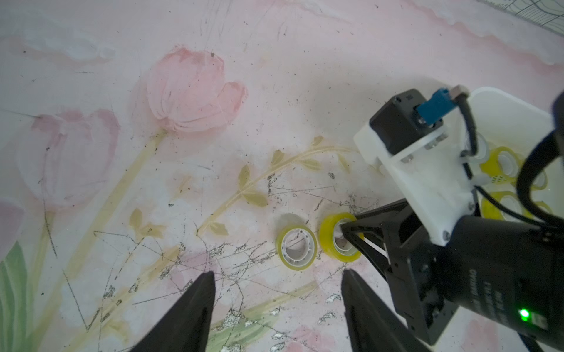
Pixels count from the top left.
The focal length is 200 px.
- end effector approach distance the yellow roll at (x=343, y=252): 3.6 in.
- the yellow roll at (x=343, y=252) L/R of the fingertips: Right.
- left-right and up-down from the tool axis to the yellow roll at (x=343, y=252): 2.8 in to the right, 3.3 in down.
